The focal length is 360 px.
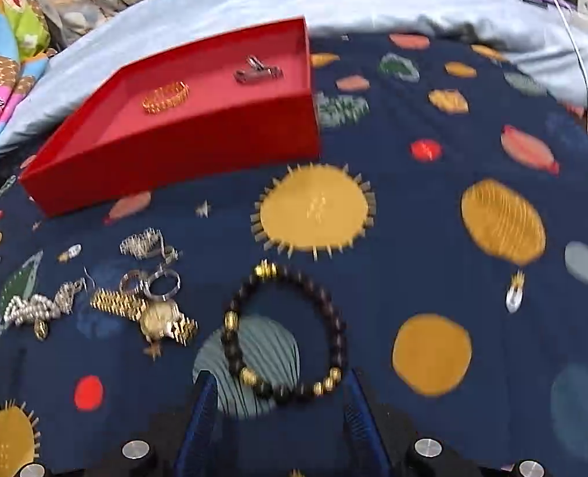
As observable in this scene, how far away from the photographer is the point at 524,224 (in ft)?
0.562

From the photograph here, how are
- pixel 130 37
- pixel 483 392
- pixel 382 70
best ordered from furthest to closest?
pixel 130 37 > pixel 382 70 > pixel 483 392

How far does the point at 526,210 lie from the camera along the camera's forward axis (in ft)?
0.583

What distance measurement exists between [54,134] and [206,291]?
24.2 centimetres

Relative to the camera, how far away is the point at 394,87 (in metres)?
0.295

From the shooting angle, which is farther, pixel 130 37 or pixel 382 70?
pixel 130 37

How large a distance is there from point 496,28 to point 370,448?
512mm

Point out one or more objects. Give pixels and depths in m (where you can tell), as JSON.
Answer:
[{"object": "gold watch", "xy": [154, 314], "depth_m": 0.172}, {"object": "red tray", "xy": [174, 157], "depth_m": 0.229}, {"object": "dark bead bracelet", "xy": [284, 331]}, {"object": "silver chain bracelet", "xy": [37, 308]}, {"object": "gold bangle", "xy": [166, 96]}]

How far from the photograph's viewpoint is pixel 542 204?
0.179m

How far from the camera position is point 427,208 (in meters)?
0.189

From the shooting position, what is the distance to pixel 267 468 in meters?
0.116

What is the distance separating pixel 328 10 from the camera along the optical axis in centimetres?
43.5

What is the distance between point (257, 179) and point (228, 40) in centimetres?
25.5

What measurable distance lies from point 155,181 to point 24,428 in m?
0.186

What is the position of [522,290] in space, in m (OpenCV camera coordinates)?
(0.109, 0.021, 0.145)

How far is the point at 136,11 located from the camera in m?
0.855

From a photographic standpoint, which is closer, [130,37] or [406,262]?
[406,262]

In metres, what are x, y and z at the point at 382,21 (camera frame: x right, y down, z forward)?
(0.110, -0.275, 0.380)
